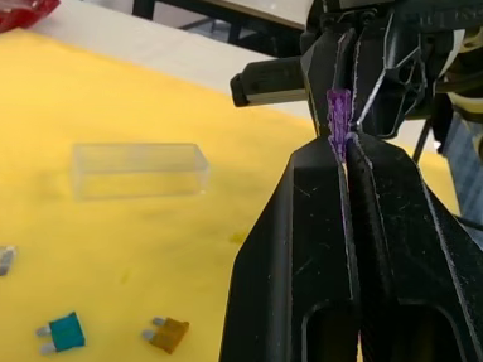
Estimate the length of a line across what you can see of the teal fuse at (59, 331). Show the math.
Actual size ≈ 1.5 cm
Endpoints: (56, 319), (64, 350)
Apparent size = √((64 - 56)² + (350 - 319)²) = 32 px
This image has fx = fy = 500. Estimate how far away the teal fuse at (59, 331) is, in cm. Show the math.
Depth = focal length · actual size / apparent size = 500 · 1.5 / 32 = 23.4 cm
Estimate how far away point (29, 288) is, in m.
0.260
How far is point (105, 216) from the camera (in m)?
0.329
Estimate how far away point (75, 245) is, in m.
0.297
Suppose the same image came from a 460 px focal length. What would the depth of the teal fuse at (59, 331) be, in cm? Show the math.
Depth = focal length · actual size / apparent size = 460 · 1.5 / 32 = 21.6 cm
